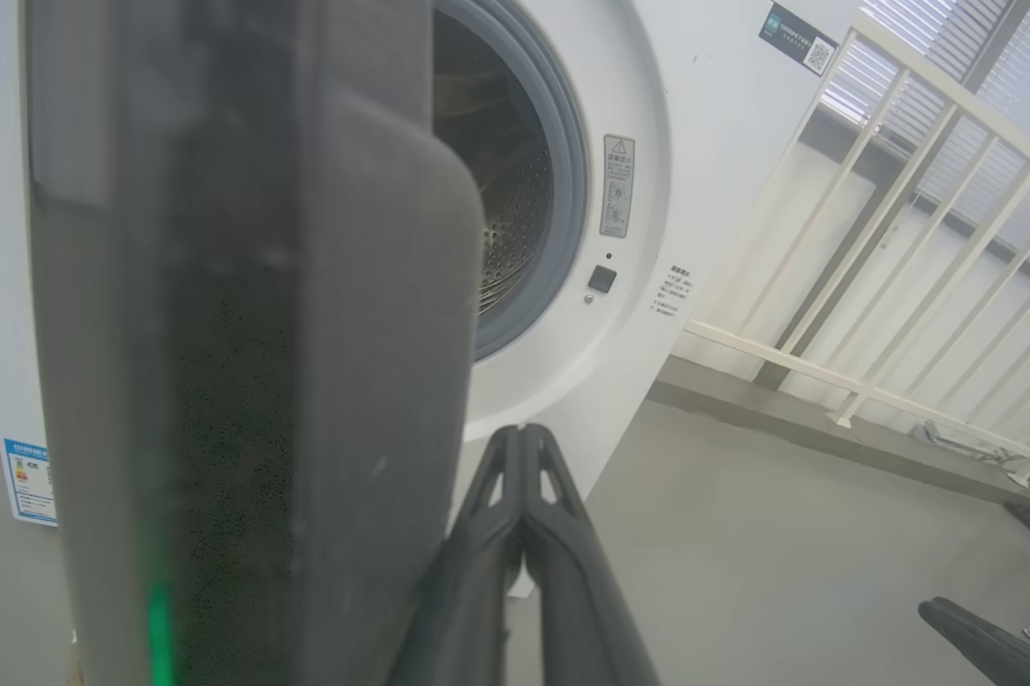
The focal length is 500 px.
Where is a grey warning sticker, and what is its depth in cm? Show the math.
Position in the image: (617, 179)
Endpoints: (615, 236), (620, 137)
Apparent span = sqrt((620 - 615)^2 + (236 - 137)^2) = 99 px
Real span ≈ 8.0 cm
Depth = focal length * real span / apparent span = 500 * 8.0 / 99 = 40.4 cm
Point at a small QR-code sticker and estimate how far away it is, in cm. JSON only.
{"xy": [823, 51], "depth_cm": 37.4}
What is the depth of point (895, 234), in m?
1.309
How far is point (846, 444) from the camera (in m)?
1.456
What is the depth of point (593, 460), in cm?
54.0
